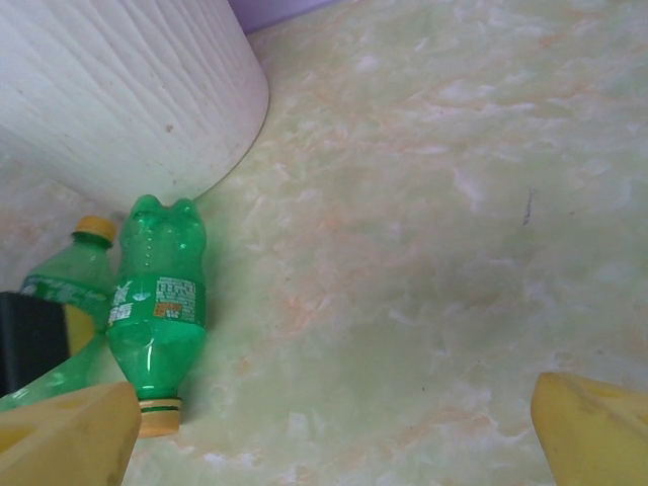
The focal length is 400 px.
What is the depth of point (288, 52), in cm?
42.2
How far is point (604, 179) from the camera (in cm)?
23.7
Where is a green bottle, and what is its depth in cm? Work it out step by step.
Position in the image: (156, 323)
Endpoints: (143, 436), (172, 206)
Size in pixels = sqrt((172 - 143)**2 + (436 - 206)**2) = 232 px
Real size ~ 15.5 cm
Depth = focal length * real size / size in pixels = 400 * 15.5 / 232 = 26.7 cm
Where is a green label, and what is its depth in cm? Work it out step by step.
Position in the image: (145, 298)
Endpoints: (114, 300), (205, 301)
Size in pixels = sqrt((205 - 114)**2 + (301 - 300)**2) = 91 px
Real size ~ 5.7 cm
Depth = focal length * real size / size in pixels = 400 * 5.7 / 91 = 25.1 cm
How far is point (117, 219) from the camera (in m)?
0.388
